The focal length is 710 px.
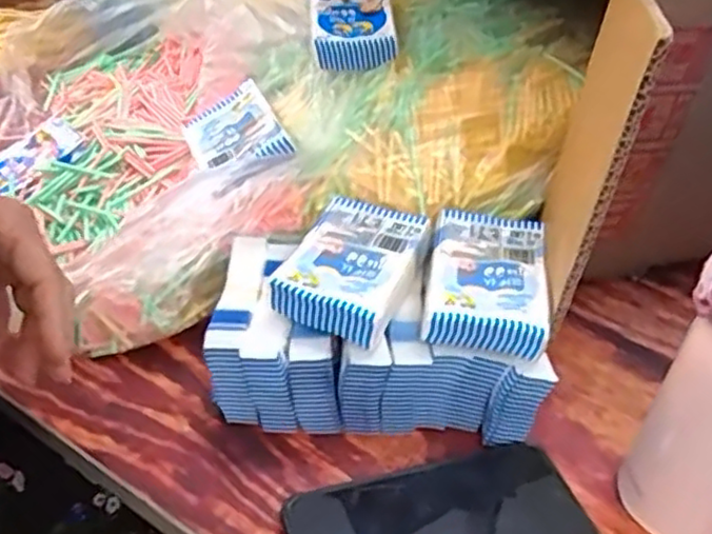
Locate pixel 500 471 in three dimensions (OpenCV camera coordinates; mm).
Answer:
(97, 137, 476)

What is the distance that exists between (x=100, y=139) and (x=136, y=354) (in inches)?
8.99

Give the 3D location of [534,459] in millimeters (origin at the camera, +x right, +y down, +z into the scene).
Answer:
(119, 128, 471)

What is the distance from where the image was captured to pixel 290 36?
61.7 centimetres

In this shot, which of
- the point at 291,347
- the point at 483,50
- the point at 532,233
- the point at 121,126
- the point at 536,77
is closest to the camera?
the point at 291,347

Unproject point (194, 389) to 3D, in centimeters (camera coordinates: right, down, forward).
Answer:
(-10.6, 8.0, 46.6)

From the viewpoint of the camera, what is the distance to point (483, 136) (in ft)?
1.67

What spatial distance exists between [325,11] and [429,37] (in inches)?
3.58

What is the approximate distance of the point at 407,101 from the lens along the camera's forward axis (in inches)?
20.85

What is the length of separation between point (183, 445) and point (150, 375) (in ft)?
0.21

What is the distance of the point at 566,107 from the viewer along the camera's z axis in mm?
487

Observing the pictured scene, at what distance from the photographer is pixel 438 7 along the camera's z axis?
627mm

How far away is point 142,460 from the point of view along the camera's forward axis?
420 mm

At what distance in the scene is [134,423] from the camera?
17.34 inches

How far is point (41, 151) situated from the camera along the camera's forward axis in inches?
24.32

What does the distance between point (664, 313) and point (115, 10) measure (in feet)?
1.97

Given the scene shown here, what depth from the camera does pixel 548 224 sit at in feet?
1.52

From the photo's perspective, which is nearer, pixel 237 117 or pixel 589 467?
pixel 589 467

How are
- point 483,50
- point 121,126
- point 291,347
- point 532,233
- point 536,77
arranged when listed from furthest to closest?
1. point 121,126
2. point 483,50
3. point 536,77
4. point 532,233
5. point 291,347

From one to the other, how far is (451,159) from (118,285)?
23.5 cm

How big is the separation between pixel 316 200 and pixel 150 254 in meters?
0.12

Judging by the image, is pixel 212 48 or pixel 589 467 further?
pixel 212 48

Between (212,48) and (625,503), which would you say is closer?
(625,503)
